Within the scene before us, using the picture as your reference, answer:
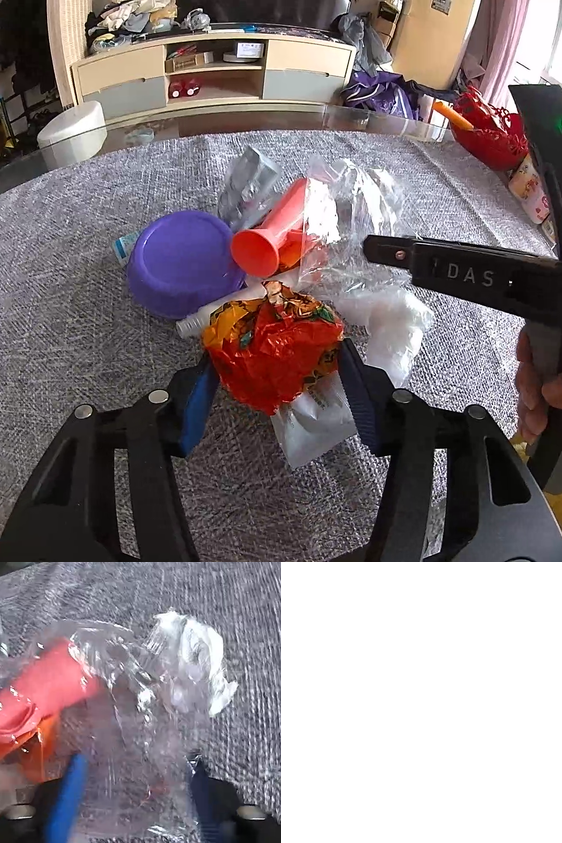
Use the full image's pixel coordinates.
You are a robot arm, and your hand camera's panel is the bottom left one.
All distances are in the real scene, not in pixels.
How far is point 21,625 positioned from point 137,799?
0.585 ft

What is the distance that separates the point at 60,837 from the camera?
7.8 cm

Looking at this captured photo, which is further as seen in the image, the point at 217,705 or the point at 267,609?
the point at 267,609

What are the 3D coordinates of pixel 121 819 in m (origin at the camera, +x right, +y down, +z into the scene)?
(-0.009, 0.056, 0.129)

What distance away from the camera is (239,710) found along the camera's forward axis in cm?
13.9

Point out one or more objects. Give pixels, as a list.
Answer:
- clear plastic bag [134,708]

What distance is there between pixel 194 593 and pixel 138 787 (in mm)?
134

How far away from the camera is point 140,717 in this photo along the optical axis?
15.2cm

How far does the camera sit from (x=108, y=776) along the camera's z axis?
5.60 inches

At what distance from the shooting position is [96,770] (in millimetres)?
146

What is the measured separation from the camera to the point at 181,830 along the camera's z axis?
0.391 feet

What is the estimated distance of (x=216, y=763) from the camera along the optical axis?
0.427ft

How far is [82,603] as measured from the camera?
0.216 m

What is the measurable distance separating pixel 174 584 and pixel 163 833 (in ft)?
0.547

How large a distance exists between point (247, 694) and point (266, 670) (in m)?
0.019

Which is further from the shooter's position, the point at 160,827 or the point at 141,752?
the point at 141,752

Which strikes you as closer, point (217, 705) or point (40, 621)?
point (217, 705)

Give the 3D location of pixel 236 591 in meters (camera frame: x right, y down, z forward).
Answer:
(0.067, -0.075, 0.179)
